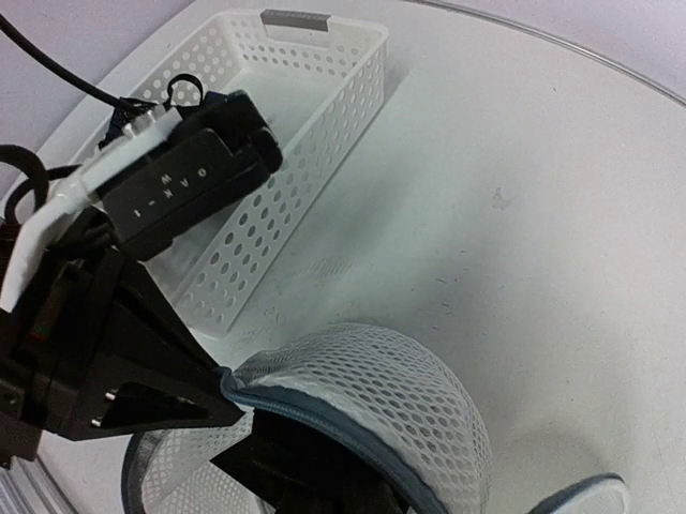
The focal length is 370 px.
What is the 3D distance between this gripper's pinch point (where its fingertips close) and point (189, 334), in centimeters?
8.1

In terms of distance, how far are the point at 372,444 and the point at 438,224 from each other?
0.214 metres

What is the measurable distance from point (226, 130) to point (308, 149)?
167 millimetres

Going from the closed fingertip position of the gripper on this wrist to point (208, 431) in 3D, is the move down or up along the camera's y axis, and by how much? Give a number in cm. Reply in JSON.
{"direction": "down", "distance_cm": 2.7}

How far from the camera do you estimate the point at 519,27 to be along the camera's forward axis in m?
0.372

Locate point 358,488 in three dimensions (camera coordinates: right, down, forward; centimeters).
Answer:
(0.5, 4.7, 6.4)

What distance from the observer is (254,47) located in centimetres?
35.6

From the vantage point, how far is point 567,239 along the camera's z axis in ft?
0.821

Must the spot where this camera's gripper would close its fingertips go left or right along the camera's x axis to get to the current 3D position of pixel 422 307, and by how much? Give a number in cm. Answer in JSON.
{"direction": "right", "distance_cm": 6.0}

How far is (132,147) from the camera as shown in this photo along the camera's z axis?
0.078 metres

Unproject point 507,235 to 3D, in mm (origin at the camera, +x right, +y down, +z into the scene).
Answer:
(131, -18, 261)

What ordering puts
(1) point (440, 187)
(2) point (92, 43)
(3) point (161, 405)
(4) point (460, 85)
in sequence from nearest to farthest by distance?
1. (3) point (161, 405)
2. (1) point (440, 187)
3. (4) point (460, 85)
4. (2) point (92, 43)

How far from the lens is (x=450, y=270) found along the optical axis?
0.258 m

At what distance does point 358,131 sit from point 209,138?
0.253m

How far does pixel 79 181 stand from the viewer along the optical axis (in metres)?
0.076

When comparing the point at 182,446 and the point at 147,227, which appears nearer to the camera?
the point at 147,227

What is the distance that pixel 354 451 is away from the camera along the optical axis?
0.082 metres

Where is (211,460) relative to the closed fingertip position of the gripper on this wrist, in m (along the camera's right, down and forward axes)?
(-0.059, 0.045, 0.055)

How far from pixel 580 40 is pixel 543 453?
1.634 feet

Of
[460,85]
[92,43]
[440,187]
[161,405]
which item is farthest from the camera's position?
[92,43]

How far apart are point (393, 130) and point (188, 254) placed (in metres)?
0.214

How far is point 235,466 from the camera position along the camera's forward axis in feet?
0.487

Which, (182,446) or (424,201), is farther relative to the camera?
(424,201)

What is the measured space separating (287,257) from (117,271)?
0.170m

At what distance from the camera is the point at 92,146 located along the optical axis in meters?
0.280

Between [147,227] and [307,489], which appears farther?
[147,227]

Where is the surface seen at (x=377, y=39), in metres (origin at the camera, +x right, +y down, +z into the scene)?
(0.036, -0.186, 0.274)
